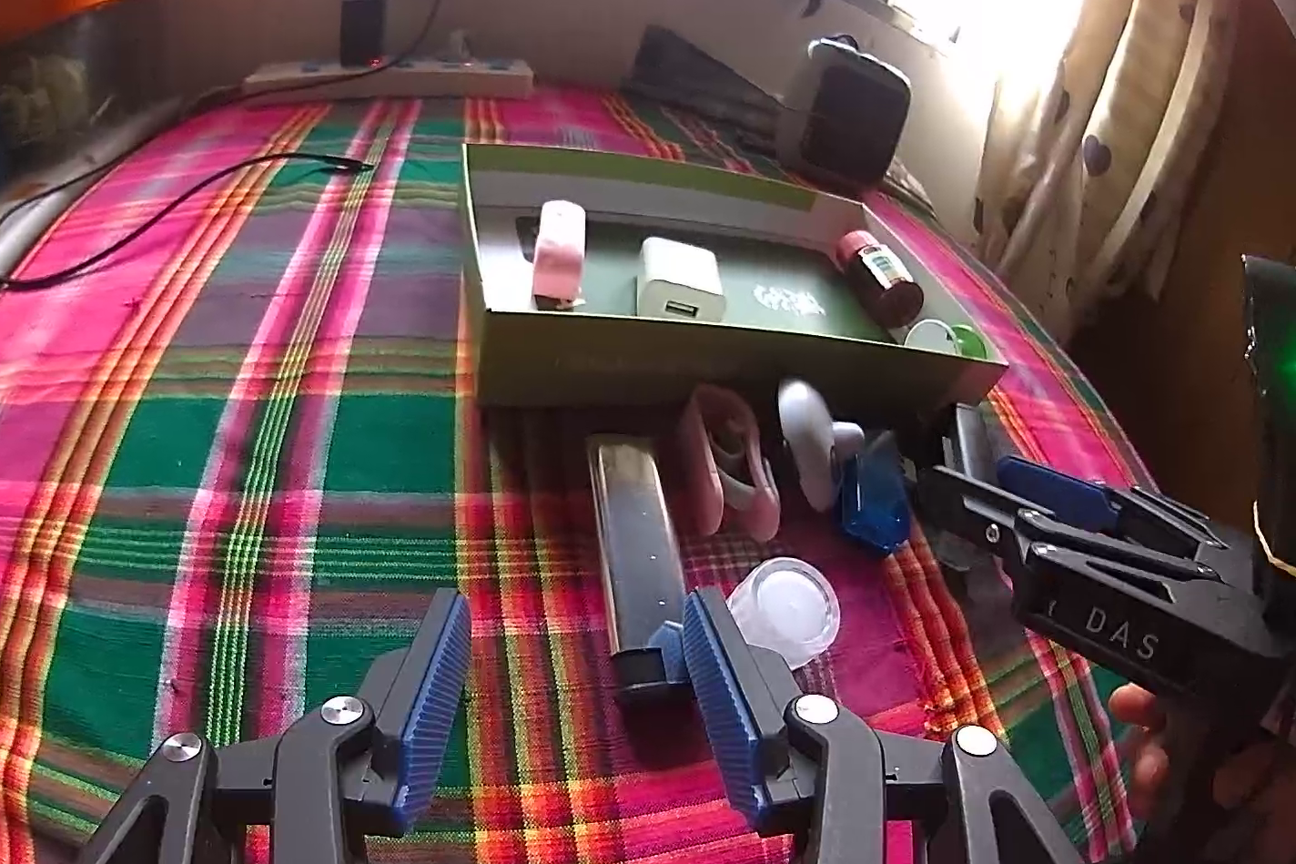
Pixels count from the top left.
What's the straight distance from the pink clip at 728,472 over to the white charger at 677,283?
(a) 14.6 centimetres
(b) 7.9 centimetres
(b)

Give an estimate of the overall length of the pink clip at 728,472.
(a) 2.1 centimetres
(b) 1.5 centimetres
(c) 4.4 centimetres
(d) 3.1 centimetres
(c)

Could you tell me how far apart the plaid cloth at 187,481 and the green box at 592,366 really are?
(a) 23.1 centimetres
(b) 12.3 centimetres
(b)

